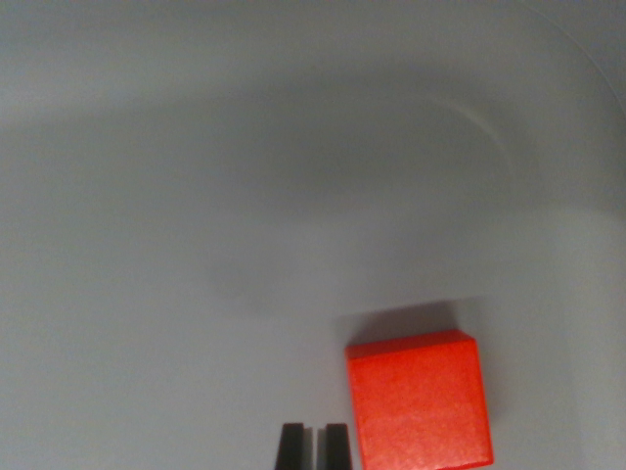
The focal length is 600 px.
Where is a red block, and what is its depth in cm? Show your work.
Pixel: (418, 401)
Edges: (354, 414), (484, 395)
Apparent size = √((484 - 354)² + (414 - 395)²) = 131 px
Physical size ≈ 4.4 cm
Distance = focal length · physical size / apparent size = 600 · 4.4 / 131 = 20.2 cm
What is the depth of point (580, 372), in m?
0.222
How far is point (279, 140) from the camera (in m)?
0.218
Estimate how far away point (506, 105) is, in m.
0.219
